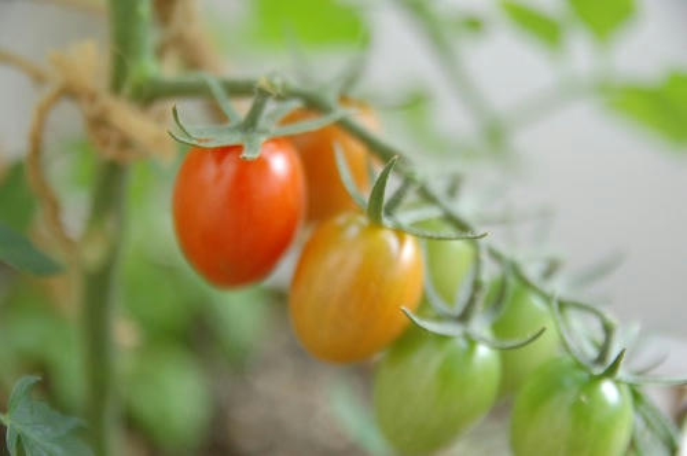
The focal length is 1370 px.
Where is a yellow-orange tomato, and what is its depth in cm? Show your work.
Location: (353, 287)
Edge pixels: (320, 357), (384, 227)
Span in pixels = √((384 - 320)² + (357 - 227)²) = 145 px
Real span ≈ 3.0 cm
Depth = focal length × real span / span in pixels = 1370 × 3.0 / 145 = 28.3 cm
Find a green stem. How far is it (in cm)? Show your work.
Location: (381, 151)
Edge pixels: (150, 81), (612, 320)
Span in pixels = √((612 - 150)² + (320 - 81)²) = 520 px
Real span ≈ 11.2 cm
Depth = focal length × real span / span in pixels = 1370 × 11.2 / 520 = 29.5 cm
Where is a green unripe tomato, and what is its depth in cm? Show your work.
Location: (522, 327)
Edge pixels: (515, 392), (529, 290)
Span in pixels = √((529 - 515)² + (392 - 290)²) = 103 px
Real span ≈ 2.3 cm
Depth = focal length × real span / span in pixels = 1370 × 2.3 / 103 = 30.6 cm
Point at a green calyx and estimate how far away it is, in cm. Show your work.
Location: (252, 121)
Edge pixels: (171, 132), (344, 110)
Span in pixels = √((344 - 171)² + (132 - 110)²) = 174 px
Real span ≈ 3.5 cm
Depth = focal length × real span / span in pixels = 1370 × 3.5 / 174 = 27.6 cm
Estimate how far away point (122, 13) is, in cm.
30.7
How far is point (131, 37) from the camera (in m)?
0.31
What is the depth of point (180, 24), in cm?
34.1
